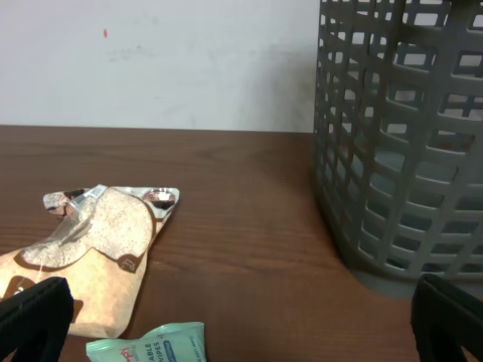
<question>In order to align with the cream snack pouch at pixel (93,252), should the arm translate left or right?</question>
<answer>left</answer>
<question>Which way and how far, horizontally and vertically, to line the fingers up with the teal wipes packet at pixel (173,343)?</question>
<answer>left 3.6 cm; down 12.9 cm</answer>
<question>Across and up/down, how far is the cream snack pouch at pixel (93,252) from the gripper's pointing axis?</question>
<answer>left 12.6 cm; down 12.5 cm</answer>
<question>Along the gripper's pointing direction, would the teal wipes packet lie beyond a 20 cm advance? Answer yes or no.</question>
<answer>no</answer>
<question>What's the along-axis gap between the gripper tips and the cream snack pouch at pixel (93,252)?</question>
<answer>approximately 17.8 cm</answer>
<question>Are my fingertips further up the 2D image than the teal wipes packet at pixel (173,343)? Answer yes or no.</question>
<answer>yes</answer>
